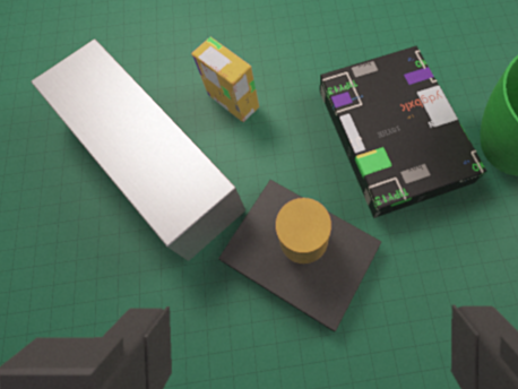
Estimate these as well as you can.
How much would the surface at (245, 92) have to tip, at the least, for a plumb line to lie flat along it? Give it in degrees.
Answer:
0°
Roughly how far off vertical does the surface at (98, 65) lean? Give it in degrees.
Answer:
90°
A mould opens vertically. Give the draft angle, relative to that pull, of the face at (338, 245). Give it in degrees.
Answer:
90°
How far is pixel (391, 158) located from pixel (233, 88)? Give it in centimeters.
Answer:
14 cm
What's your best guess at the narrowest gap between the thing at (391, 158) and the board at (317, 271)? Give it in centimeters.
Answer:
2 cm
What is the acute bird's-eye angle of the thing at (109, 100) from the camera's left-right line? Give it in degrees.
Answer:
48°
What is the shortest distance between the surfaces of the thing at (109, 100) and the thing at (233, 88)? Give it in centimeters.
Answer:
5 cm
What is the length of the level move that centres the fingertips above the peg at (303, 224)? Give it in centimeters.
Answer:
7 cm
